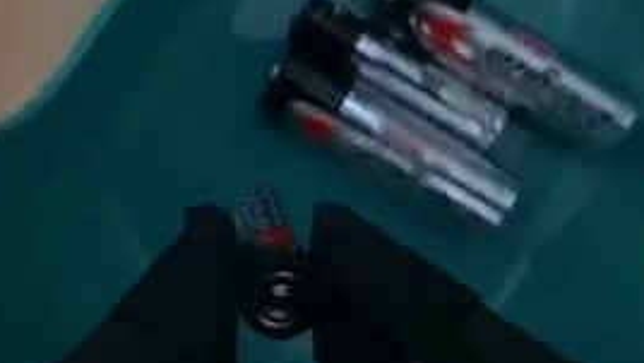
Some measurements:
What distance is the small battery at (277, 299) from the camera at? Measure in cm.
About 9.4 cm.
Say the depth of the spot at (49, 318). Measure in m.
About 0.115 m from the camera.
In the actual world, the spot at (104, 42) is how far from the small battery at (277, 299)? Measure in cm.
5.3 cm
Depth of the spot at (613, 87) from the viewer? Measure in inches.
The spot at (613, 87) sits about 6.2 in away.
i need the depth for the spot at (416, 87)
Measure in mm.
Roughly 150 mm.
